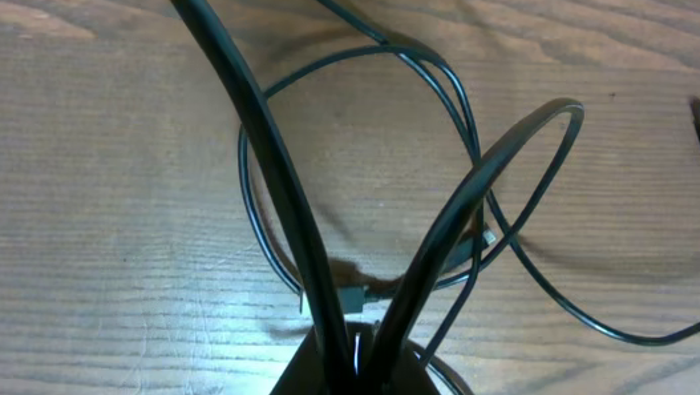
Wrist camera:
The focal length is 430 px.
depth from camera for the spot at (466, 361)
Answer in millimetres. 249
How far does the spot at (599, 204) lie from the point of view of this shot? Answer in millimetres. 255
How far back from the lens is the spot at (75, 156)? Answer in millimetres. 216
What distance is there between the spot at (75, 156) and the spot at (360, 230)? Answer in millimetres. 150
